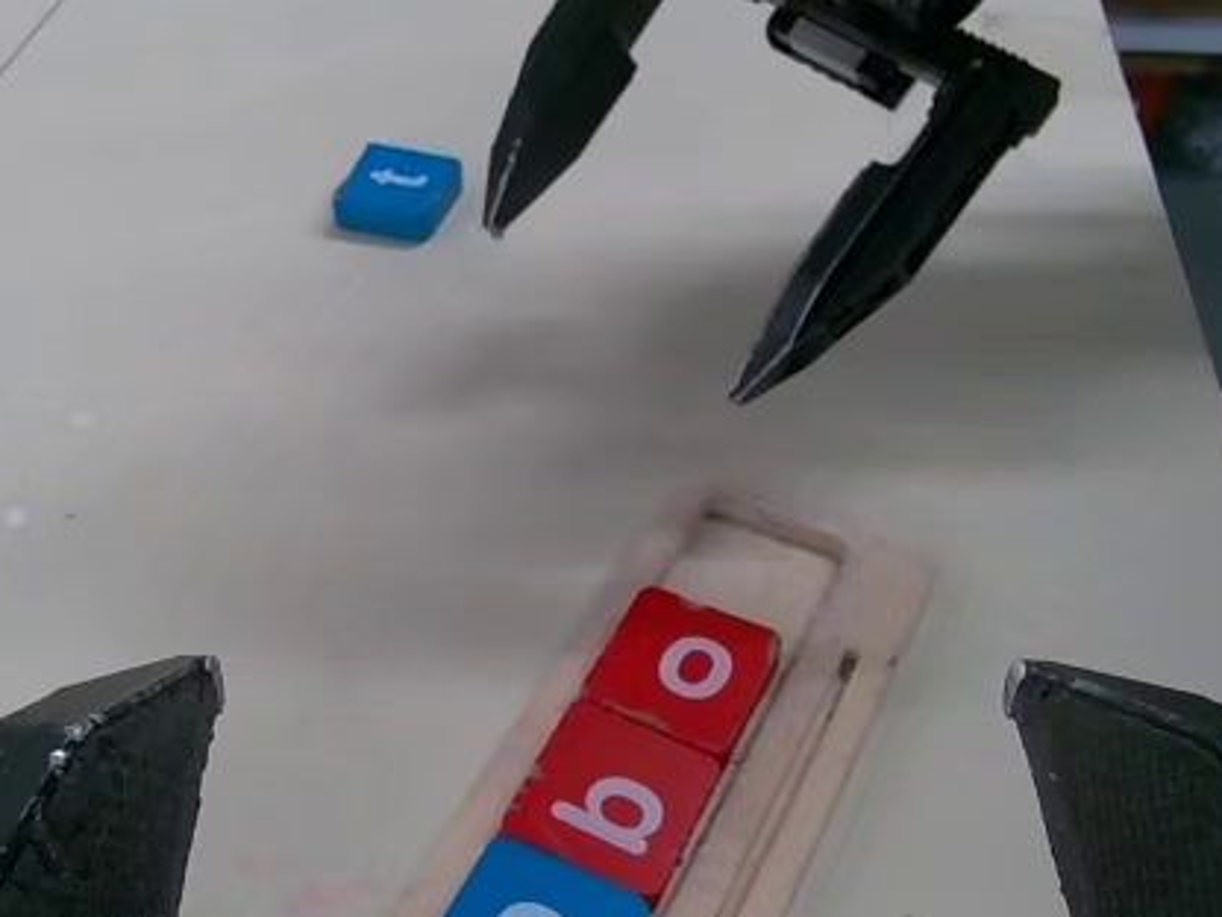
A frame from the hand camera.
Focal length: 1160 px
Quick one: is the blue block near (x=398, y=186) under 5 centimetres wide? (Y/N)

Y

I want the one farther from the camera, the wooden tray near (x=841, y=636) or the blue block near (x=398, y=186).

blue block

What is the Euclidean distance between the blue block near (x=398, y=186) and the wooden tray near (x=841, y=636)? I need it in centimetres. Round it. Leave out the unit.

18

